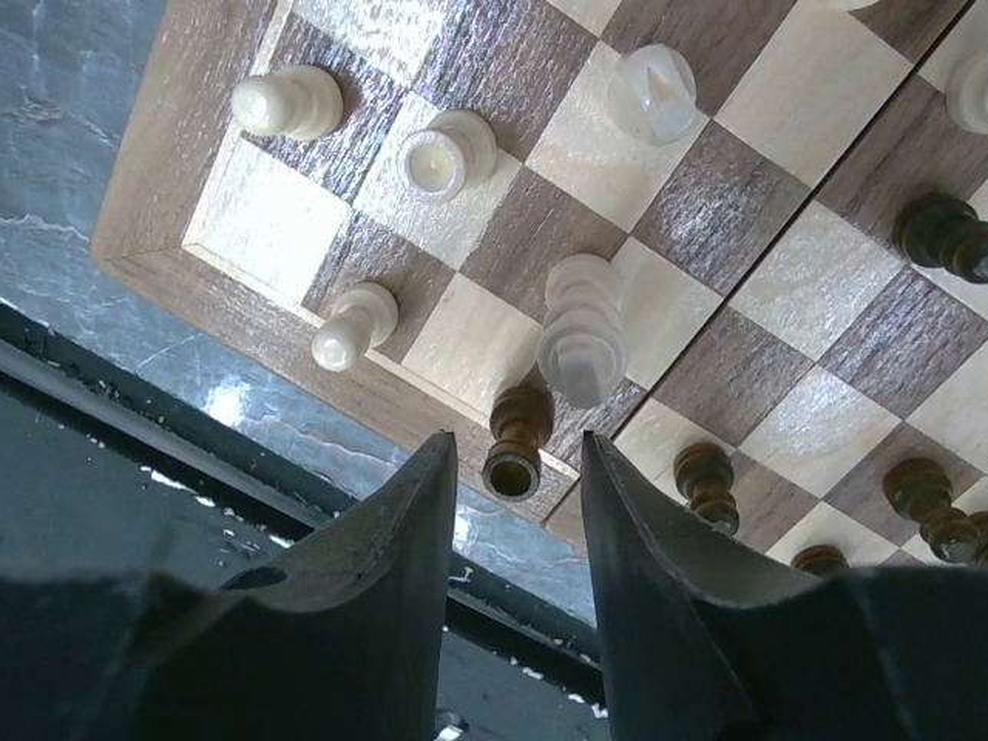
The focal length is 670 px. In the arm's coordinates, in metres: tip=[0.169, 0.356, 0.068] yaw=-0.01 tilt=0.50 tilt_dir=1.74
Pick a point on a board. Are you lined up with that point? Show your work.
Board: at (826, 358)
Spot straight below the gripper: (527, 403)
Error right in the picture: about 0.075 m
Error up in the picture: about 0.013 m
Picture right, in the arm's axes = (cos(yaw), sin(yaw)) = (cos(-0.01), sin(-0.01)) = (1.000, -0.010)
Picture up, in the arm's axes = (-sin(yaw), cos(yaw)) = (0.010, 1.000)
Move = error right * picture right + error up * picture up = 0.075 * (1.000, -0.010) + 0.013 * (0.010, 1.000) = (0.075, 0.012) m
Target = tip + move = (0.169, 0.356) + (0.075, 0.012) = (0.244, 0.368) m
Length of the move = sqrt(0.075^2 + 0.012^2) = 0.076 m
Lined up (within 0.02 m)? 0.076 >= 0.02, so no
